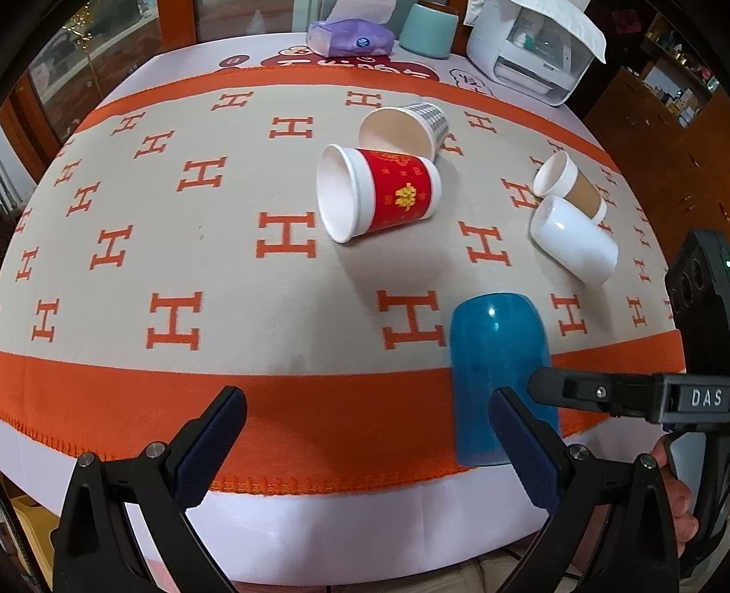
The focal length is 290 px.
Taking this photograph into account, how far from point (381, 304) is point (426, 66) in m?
0.52

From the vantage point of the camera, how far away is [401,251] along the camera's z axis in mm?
230

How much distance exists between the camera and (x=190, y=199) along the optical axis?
219 millimetres

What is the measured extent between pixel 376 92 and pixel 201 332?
0.38 m

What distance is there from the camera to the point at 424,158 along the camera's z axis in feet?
0.68

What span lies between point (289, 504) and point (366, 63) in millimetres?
600

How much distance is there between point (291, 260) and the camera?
211 millimetres

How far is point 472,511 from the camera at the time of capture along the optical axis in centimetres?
15.6

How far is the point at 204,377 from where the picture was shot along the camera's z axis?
166 millimetres

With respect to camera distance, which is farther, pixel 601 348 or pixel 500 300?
pixel 601 348

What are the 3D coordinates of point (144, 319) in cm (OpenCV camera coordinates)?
(-16.7, 1.6, 17.2)

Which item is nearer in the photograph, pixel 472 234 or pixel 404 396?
pixel 404 396

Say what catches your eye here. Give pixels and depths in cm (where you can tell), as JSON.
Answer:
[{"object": "brown-sleeved cup", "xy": [570, 187], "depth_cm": 24.8}, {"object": "checked cup", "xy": [406, 129], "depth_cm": 21.3}, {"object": "teal jar", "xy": [429, 29]}, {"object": "tissue pack", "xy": [349, 36]}, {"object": "white appliance", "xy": [530, 45]}, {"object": "red paper cup", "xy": [379, 193], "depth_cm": 17.8}]

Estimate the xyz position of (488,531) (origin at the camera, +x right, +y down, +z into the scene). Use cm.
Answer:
(9.5, 17.7, 15.0)

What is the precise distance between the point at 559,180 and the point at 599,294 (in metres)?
0.14

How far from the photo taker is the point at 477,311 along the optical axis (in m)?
0.17

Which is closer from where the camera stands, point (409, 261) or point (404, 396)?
point (404, 396)

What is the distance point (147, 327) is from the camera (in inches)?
6.71
